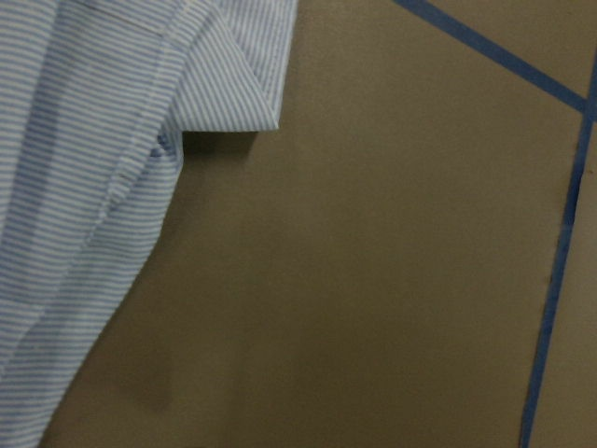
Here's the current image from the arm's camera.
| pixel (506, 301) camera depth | 24.1 cm |
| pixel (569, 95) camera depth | 26.6 cm |
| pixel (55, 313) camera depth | 15.3 cm |
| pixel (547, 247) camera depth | 25.4 cm |
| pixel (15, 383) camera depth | 14.8 cm |
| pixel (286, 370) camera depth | 19.0 cm |
